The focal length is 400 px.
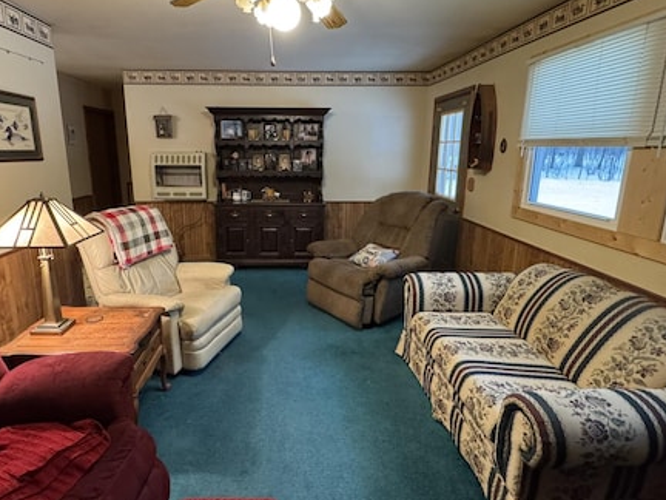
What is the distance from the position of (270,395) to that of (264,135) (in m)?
3.17

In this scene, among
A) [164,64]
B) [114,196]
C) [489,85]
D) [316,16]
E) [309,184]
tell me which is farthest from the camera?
[114,196]

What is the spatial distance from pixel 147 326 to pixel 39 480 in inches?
37.2

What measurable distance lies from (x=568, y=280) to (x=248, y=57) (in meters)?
3.29

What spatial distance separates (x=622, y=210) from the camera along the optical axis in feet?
7.02

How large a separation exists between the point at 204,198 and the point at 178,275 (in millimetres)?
1891

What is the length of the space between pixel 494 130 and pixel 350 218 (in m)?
2.17

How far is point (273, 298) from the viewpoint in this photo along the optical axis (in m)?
3.84

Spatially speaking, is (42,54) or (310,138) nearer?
(42,54)

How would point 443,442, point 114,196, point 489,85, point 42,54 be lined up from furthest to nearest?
point 114,196 > point 489,85 > point 42,54 > point 443,442

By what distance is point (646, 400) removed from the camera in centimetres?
143

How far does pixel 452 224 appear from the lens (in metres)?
3.66

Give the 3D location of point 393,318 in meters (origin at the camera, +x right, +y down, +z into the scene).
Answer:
(0.49, 0.57, 3.49)

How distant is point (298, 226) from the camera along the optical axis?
4661mm

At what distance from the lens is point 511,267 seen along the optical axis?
3101 mm

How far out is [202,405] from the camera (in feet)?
7.29

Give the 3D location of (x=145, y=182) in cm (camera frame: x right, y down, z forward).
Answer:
(-226, -81, 458)

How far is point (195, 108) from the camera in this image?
14.7 feet

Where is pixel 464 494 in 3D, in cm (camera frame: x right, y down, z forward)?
(54, 103, 179)

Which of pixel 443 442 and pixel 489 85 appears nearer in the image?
pixel 443 442

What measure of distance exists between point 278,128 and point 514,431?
3974mm

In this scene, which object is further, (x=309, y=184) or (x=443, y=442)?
(x=309, y=184)

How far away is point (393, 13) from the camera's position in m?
2.58
